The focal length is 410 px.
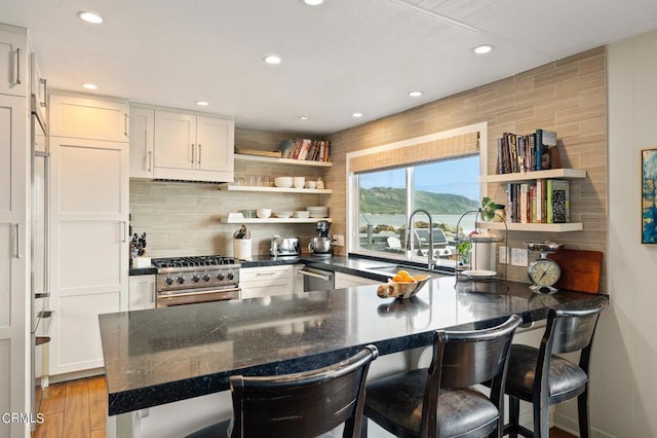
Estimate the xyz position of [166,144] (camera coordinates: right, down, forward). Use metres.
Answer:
(-1.52, -0.70, 3.83)

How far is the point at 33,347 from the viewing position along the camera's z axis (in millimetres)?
2369

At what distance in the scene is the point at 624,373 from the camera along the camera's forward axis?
2318mm

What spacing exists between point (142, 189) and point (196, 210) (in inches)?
22.7

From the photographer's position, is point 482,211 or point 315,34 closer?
point 315,34

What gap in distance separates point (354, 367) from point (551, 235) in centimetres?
214

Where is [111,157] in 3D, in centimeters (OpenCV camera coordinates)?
(-185, -52, 347)

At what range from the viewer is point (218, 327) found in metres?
1.60

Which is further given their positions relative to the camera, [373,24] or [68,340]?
[68,340]

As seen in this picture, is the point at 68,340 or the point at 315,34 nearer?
the point at 315,34

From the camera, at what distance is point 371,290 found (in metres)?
2.40

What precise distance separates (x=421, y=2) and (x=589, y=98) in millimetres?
1290

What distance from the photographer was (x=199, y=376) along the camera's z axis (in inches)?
44.1

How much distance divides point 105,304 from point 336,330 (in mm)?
2680

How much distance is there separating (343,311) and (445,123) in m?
2.15

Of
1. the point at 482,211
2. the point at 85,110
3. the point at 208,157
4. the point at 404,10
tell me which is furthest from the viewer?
the point at 208,157

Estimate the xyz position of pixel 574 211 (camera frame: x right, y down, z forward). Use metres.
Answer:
(1.54, -0.05, 2.54)

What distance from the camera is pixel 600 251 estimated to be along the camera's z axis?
2416 mm

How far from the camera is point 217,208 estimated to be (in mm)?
4508

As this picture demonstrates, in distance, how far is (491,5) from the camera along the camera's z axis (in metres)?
1.94

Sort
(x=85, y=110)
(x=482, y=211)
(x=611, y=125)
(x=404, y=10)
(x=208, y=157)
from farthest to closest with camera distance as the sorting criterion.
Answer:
1. (x=208, y=157)
2. (x=85, y=110)
3. (x=482, y=211)
4. (x=611, y=125)
5. (x=404, y=10)

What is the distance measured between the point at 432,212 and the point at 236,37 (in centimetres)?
225

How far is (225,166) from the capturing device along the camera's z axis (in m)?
4.13
